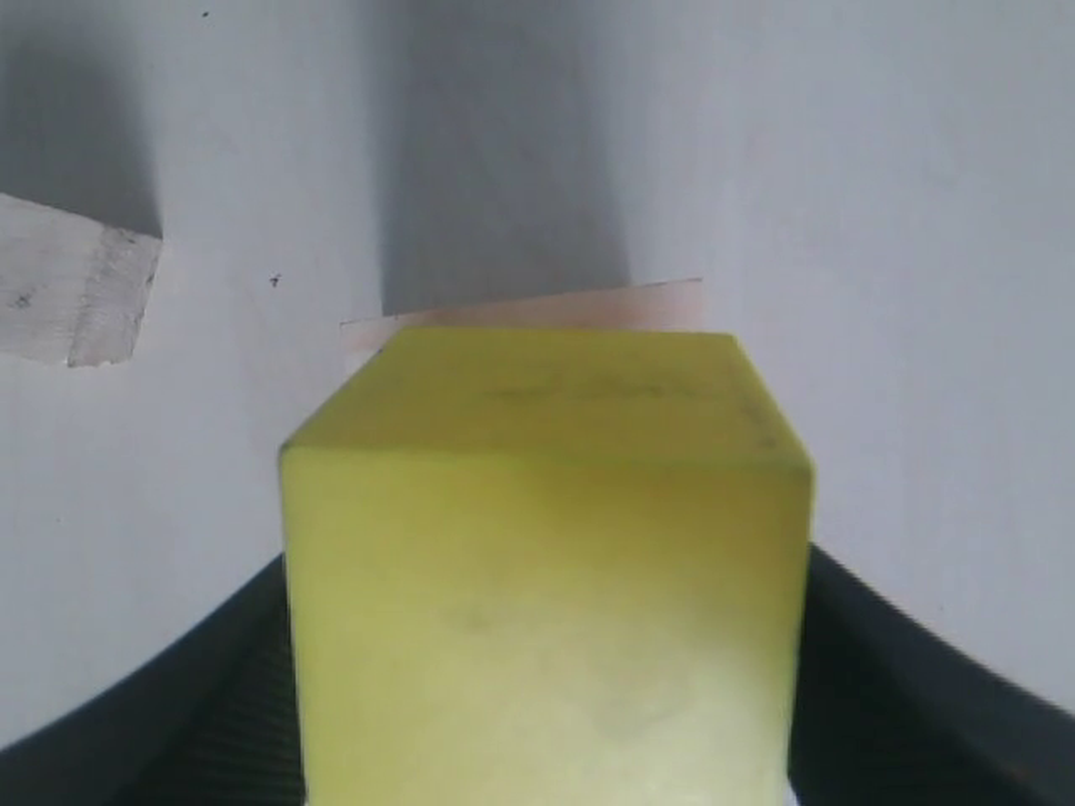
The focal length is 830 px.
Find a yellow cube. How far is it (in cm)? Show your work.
Position in the image: (598, 474)
Edges: (288, 566), (805, 566)
Apparent span = 805 − 288 = 517 px
True span ≈ 5.1 cm
Distance from the camera = focal length × true span / apparent span = 830 × 5.1 / 517 = 8.2 cm
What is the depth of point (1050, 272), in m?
0.272
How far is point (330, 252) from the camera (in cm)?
25.4
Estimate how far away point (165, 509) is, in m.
0.254
